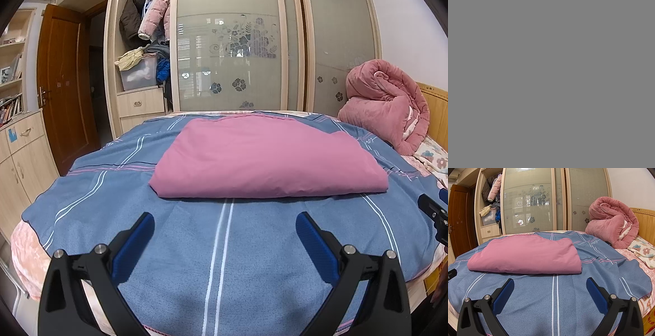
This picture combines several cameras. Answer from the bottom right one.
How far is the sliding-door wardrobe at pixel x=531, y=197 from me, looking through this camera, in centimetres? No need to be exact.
102 centimetres
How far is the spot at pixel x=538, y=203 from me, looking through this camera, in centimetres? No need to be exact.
106 centimetres
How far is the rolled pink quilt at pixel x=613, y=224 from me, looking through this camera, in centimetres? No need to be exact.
60 centimetres
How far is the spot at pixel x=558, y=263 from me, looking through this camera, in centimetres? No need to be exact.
30 centimetres
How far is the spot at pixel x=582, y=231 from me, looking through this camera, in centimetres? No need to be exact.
126 centimetres
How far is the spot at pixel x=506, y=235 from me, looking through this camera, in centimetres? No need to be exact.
110 centimetres
